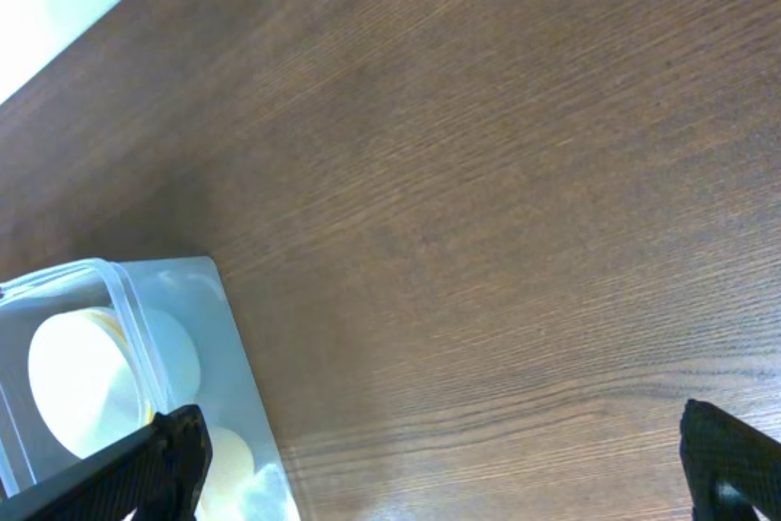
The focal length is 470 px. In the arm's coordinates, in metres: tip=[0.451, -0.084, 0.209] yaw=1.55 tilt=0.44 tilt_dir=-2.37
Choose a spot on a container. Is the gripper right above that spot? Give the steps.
Container: at (146, 288)
Going straight down, the gripper lands at: (544, 273)
Error right in the picture ≈ -0.256 m
Error up in the picture ≈ -0.014 m
Picture right, in the arm's axes = (cos(yaw), sin(yaw)) = (cos(1.55), sin(1.55)) = (0.021, 1.000)
Picture up, in the arm's axes = (-sin(yaw), cos(yaw)) = (-1.000, 0.021)
Move = error right × picture right + error up × picture up = -0.256 × (0.021, 1.000) + (-0.014) × (-1.000, 0.021) = (0.009, -0.256) m
Target = tip + move = (0.451, -0.084) + (0.009, -0.256) = (0.460, -0.340) m
Distance to move = √(0.009² + (-0.256)²) = 0.256 m
Lined up (within 0.02 m)? 0.256 ≥ 0.02, so no
